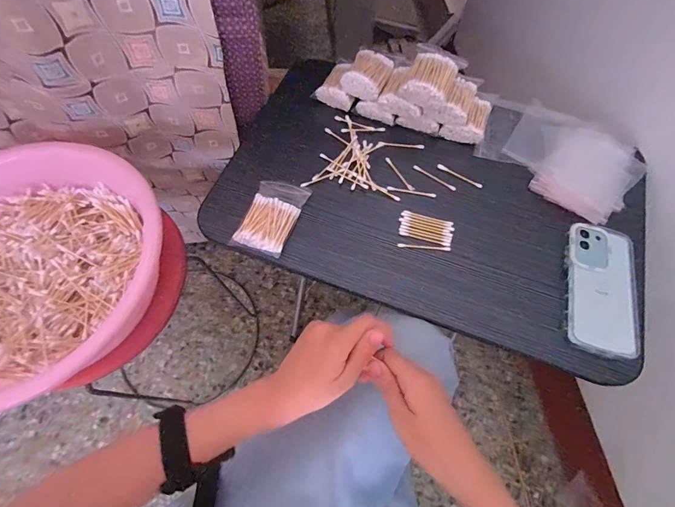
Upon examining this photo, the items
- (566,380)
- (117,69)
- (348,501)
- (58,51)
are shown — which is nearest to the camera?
(348,501)

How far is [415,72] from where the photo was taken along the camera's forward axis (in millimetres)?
475

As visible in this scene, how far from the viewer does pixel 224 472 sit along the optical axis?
1.291 ft

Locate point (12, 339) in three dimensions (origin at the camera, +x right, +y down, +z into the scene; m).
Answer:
(-0.385, 0.102, 0.403)

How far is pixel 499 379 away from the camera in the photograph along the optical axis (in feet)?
2.765

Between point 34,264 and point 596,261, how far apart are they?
28.81 inches

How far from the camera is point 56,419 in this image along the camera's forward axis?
812mm

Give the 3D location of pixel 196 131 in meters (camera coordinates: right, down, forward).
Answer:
(-0.231, -0.199, 0.560)

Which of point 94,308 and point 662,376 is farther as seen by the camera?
point 662,376

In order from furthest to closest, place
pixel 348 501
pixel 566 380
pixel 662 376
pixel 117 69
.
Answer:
pixel 566 380
pixel 662 376
pixel 117 69
pixel 348 501

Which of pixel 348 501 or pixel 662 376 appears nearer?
pixel 348 501

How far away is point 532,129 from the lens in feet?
1.726

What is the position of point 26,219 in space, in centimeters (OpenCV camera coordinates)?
(-43.3, -4.7, 47.4)

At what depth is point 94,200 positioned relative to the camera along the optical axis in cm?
50.3

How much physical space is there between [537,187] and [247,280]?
0.736 metres

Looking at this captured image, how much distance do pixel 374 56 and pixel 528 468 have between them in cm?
89.4

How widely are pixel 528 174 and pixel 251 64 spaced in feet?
1.416

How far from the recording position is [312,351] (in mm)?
304

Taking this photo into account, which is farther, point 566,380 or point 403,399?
point 566,380

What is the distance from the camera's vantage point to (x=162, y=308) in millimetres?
491

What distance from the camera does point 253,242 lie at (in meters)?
0.443

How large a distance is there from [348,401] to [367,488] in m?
0.086

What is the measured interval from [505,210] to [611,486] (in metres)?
0.616
